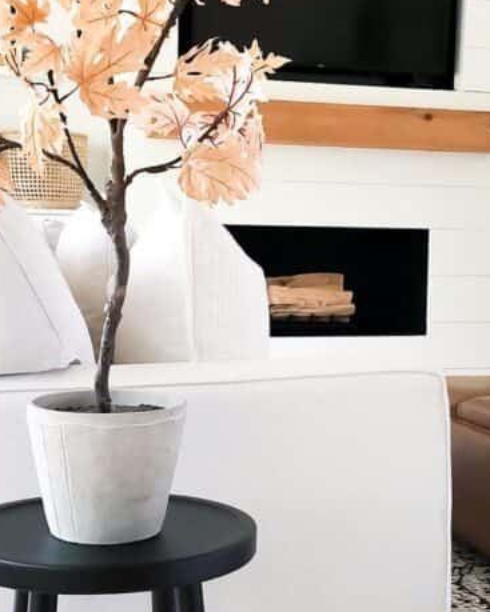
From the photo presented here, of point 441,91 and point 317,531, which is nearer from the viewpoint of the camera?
point 317,531

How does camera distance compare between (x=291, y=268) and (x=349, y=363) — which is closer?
(x=349, y=363)

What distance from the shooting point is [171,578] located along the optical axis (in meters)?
1.37

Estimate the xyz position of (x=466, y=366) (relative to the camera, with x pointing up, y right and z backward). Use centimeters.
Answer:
(-27, 98, -524)

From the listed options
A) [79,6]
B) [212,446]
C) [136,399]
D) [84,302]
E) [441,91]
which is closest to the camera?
[79,6]

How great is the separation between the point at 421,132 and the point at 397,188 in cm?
26

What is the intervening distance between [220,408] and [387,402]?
28cm

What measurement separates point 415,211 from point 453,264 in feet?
0.95

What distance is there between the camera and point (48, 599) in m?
1.43

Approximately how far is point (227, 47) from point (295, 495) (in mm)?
800

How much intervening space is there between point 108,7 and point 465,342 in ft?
13.6

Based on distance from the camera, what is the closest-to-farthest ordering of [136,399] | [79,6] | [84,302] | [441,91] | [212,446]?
[79,6], [136,399], [212,446], [84,302], [441,91]

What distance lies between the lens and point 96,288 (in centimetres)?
227

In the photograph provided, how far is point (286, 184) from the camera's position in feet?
16.5

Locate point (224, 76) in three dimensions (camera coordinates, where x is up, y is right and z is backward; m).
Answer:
(0.26, -0.02, -1.38)

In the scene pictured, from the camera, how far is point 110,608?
1.83 m

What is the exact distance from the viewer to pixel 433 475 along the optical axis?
1935 millimetres

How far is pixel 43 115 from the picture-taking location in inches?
50.7

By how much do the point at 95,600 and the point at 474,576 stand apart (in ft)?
4.10

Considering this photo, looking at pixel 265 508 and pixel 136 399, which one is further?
pixel 265 508

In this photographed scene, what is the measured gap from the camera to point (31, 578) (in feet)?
4.44

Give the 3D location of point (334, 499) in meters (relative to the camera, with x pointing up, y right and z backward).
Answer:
(-0.31, 0.14, -1.89)

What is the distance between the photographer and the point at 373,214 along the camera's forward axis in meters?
5.14
